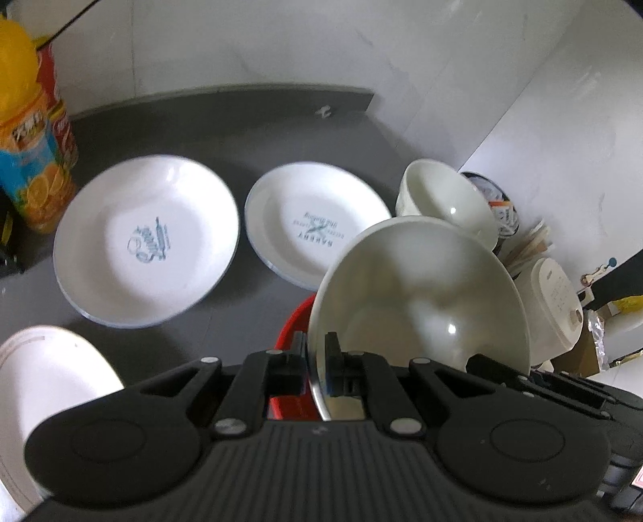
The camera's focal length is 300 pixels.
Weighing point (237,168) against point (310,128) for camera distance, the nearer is point (237,168).
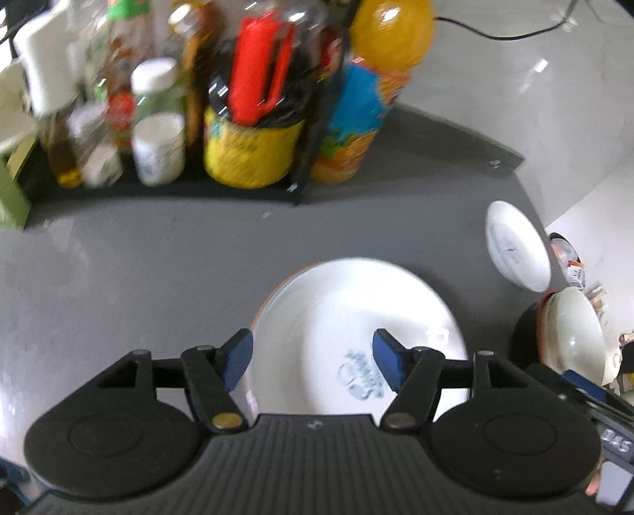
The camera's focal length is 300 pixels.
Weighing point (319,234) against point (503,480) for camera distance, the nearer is point (503,480).
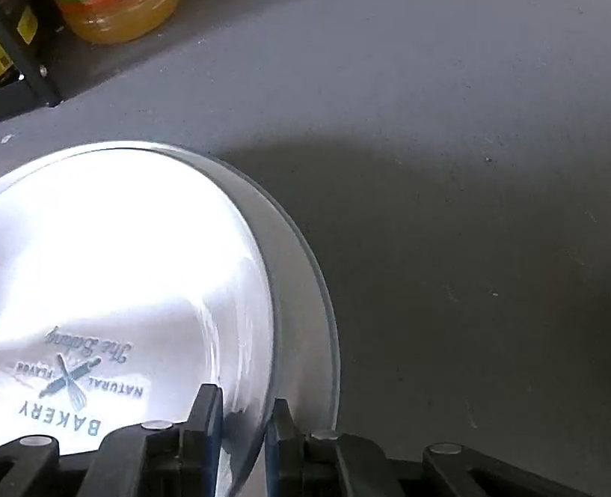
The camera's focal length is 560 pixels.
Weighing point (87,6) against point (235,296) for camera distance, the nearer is point (235,296).
